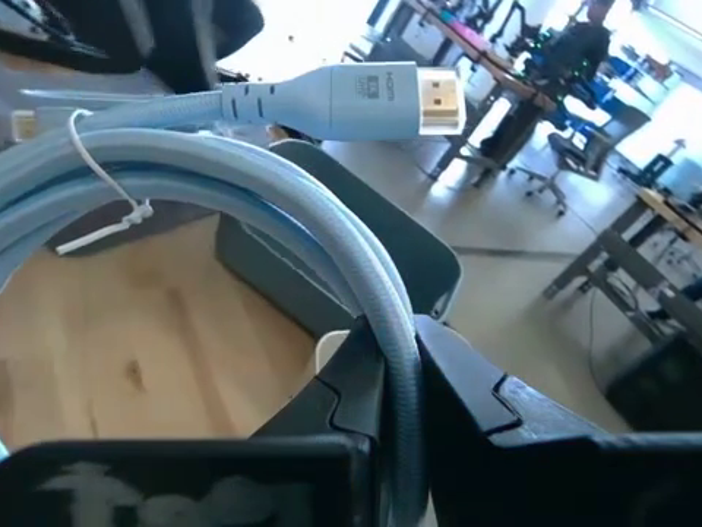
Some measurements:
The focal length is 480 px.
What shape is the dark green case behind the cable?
It looks like a rectangle with rounded corners.

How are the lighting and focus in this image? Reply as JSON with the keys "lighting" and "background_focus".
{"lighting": "bright, with overexposed areas near the top", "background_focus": "blurry"}

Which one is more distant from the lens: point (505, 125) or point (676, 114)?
Point (676, 114).

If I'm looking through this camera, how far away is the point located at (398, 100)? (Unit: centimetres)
10.0 cm.

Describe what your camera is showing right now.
Black gripper jaws are around a coiled pale blue HDMI cable held with a white tie, with a wooden tabletop, a dark green case and a blurry room of desks and chairs behind it.

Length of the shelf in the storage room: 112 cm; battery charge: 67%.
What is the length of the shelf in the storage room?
112 cm

